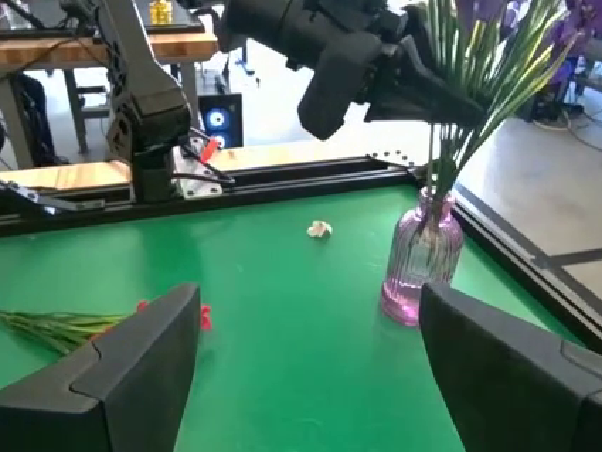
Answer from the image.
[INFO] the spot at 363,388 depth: 383 mm
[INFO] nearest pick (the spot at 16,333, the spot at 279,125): The spot at 16,333
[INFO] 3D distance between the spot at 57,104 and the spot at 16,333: 3000 mm
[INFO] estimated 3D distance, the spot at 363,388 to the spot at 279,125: 2705 mm
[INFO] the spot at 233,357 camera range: 403 mm
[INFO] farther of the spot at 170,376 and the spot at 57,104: The spot at 57,104
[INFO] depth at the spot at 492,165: 2765 mm
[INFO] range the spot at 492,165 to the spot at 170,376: 2944 mm
